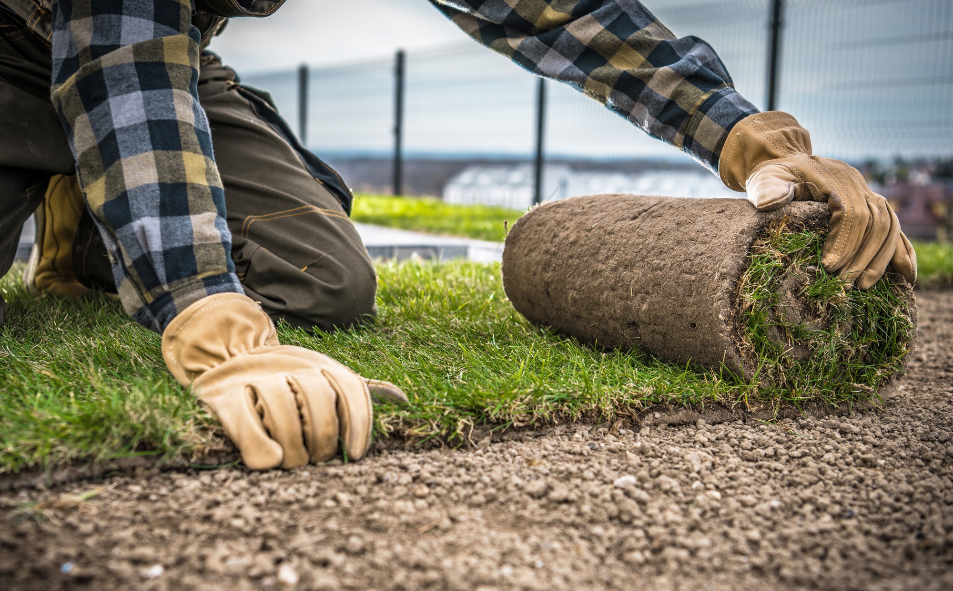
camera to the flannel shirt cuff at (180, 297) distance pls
I'd estimate 0.770 m.
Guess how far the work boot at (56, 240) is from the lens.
1.190 m or so.
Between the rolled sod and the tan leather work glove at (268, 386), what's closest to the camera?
The tan leather work glove is the nearer one.
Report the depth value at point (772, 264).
The depth is 0.873 m.
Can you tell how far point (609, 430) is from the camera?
0.839 m from the camera.
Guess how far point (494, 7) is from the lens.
1.011 m from the camera.
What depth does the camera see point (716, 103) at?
Close to 0.927 m.
